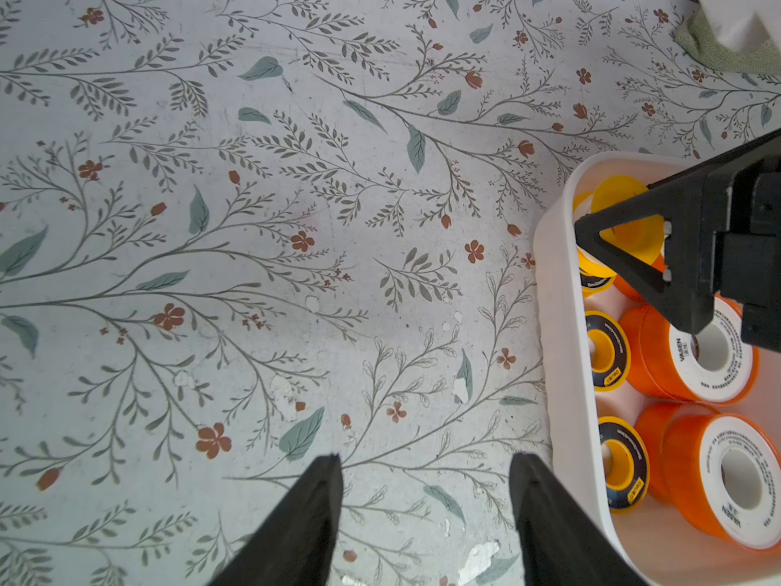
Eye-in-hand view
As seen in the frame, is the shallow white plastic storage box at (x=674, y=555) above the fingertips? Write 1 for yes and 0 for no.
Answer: 0
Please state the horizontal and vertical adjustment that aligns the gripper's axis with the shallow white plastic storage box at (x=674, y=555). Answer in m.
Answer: right: 0.145 and down: 0.142
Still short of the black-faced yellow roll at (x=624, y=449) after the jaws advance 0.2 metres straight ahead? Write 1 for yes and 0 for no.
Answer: 0
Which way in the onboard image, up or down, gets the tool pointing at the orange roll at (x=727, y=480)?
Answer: down
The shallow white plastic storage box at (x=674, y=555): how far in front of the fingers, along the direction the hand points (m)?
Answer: 0.049
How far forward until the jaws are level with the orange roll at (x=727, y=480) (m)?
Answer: 0.081
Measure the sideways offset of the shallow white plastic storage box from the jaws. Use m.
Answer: right: 0.145
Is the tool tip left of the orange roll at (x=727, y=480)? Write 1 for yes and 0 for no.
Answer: 1
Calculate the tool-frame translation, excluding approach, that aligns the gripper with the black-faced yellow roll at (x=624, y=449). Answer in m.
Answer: right: 0.128 and down: 0.110
